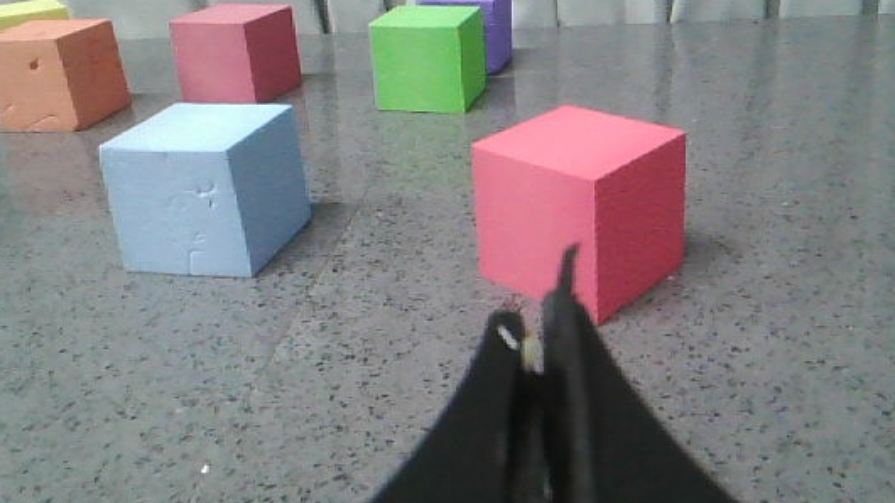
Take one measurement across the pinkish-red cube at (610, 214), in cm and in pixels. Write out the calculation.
Actual size: about 8.4 cm
Endpoints: (475, 211), (684, 217)
Apparent size = sqrt((684 - 475)^2 + (217 - 211)^2) = 209 px
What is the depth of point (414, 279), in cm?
34.7
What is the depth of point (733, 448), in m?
0.24
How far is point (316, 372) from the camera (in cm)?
29.0
